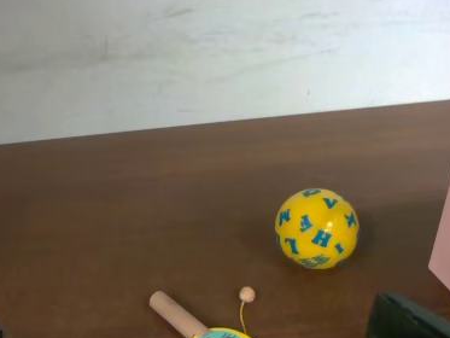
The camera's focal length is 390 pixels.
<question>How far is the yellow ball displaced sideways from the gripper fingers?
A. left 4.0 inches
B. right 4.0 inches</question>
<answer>B. right 4.0 inches</answer>
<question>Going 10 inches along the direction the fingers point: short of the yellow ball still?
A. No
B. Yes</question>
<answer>A. No</answer>
